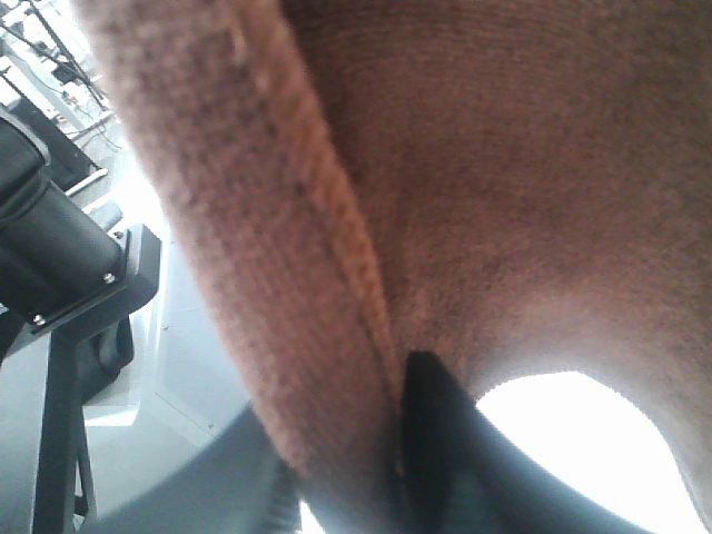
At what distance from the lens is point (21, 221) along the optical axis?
31.4 centimetres

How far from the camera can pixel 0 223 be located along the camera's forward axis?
307mm

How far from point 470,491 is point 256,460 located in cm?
2.8

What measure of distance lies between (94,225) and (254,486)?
329 millimetres

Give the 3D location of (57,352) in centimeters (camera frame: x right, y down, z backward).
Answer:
(-17.4, 6.1, -32.8)

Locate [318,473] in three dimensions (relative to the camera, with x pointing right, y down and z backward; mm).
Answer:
(-5, 32, -78)

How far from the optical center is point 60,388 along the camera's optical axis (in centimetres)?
31.5

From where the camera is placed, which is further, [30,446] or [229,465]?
[30,446]

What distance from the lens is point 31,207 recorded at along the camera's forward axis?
12.53 inches

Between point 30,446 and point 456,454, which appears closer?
point 456,454

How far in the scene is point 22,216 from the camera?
31.5 centimetres

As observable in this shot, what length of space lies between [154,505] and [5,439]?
285 mm

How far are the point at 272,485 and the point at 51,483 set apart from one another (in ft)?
0.847

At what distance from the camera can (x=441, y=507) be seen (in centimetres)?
8.0

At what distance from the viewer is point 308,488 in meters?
0.079

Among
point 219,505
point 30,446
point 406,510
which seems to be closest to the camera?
point 219,505

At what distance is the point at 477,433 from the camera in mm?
85
